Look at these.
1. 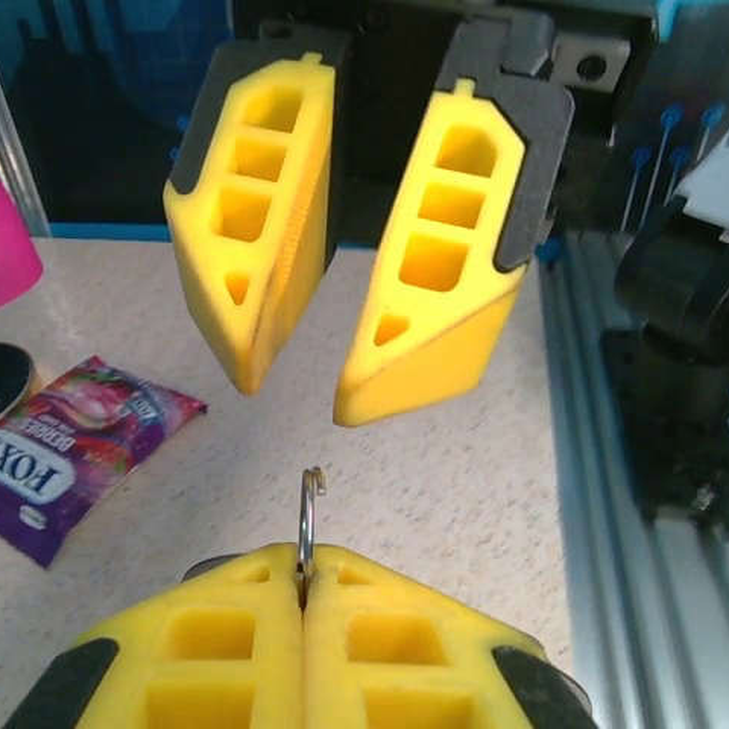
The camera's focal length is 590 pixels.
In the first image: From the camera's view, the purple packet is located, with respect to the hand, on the left.
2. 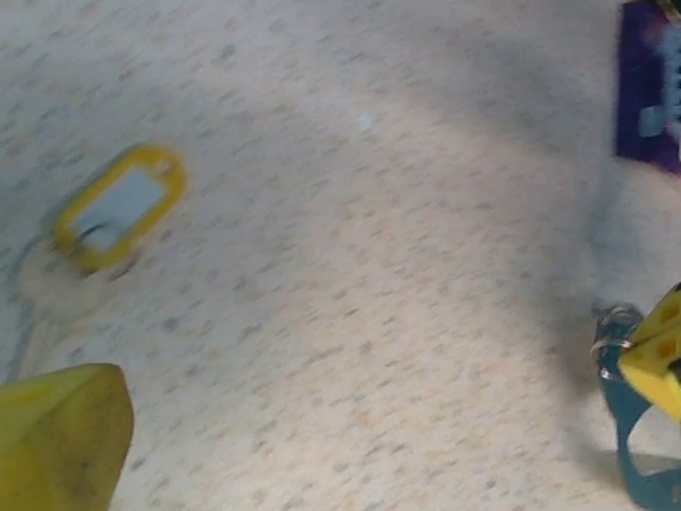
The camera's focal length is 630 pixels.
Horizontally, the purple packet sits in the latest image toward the right.
